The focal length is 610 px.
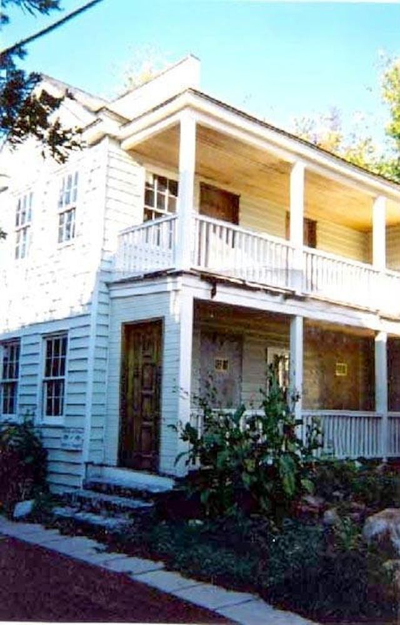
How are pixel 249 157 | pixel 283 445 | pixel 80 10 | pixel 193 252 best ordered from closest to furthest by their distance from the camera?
pixel 80 10 < pixel 283 445 < pixel 193 252 < pixel 249 157

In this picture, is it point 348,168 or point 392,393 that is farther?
point 392,393

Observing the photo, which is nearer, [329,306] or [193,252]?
[193,252]

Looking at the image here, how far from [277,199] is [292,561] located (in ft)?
27.5

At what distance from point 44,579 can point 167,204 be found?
657cm

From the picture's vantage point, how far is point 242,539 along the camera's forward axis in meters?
6.09

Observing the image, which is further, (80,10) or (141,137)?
(141,137)

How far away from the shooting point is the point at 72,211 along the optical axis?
10164 millimetres

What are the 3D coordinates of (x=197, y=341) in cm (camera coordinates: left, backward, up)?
(5, -1067, -51)

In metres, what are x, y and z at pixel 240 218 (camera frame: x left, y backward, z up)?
(-0.76, -11.52, 1.77)

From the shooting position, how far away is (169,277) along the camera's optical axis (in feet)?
26.9

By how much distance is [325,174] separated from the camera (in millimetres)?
10578

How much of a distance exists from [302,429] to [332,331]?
3.73 m

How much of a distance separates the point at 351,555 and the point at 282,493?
1738 mm

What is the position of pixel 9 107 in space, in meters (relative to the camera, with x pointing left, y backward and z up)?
(1.68, -5.39, 1.81)

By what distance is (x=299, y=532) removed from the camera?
6.05 metres

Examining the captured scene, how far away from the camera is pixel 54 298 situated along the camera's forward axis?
10.2m

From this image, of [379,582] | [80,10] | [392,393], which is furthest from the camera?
[392,393]

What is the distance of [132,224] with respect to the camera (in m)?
9.62

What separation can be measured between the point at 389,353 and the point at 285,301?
5372 millimetres

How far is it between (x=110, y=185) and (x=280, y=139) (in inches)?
109

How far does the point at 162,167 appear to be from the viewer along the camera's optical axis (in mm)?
10203

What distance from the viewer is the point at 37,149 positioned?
1087cm
